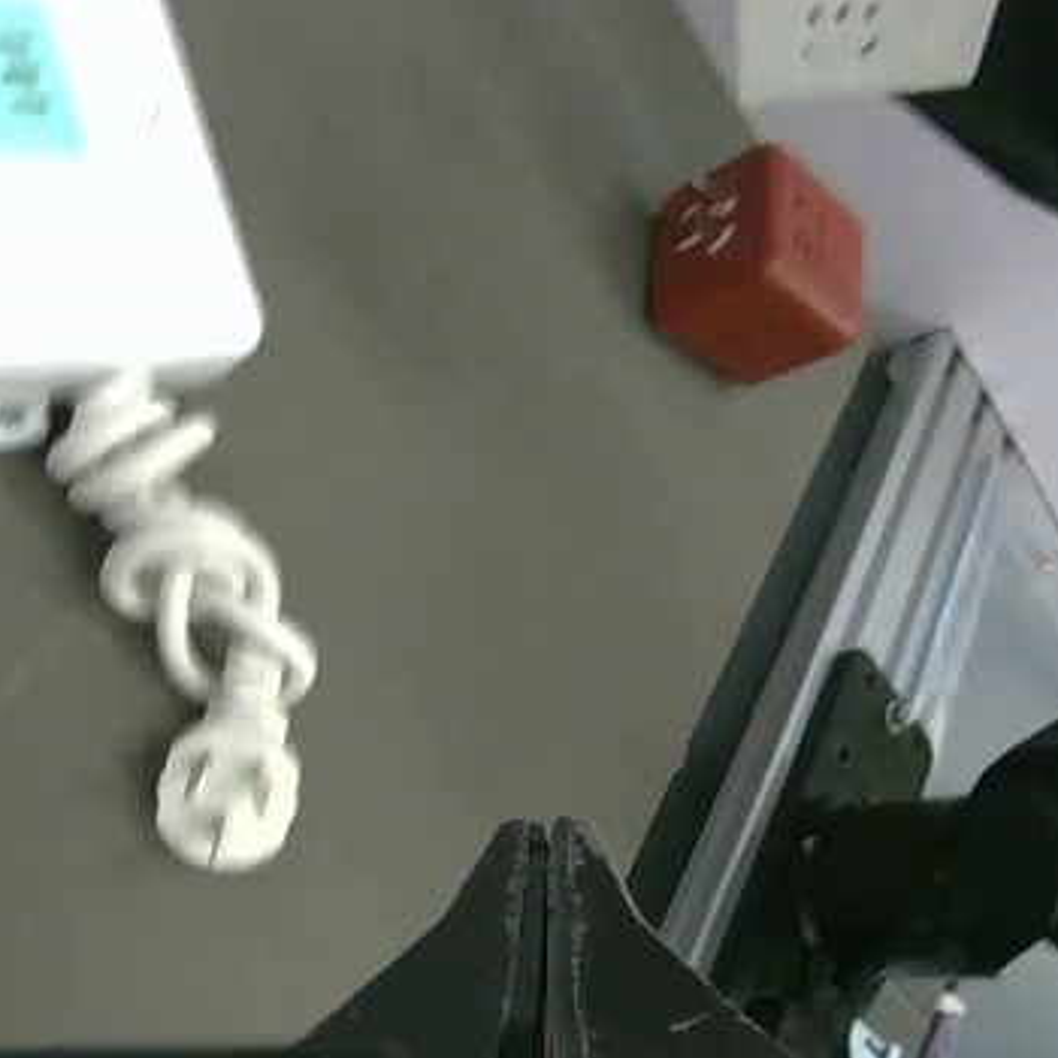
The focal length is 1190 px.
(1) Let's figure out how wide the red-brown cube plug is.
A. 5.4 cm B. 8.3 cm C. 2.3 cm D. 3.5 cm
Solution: B
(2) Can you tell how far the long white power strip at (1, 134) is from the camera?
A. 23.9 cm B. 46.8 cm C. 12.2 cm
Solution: A
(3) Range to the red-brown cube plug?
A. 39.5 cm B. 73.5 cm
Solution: A
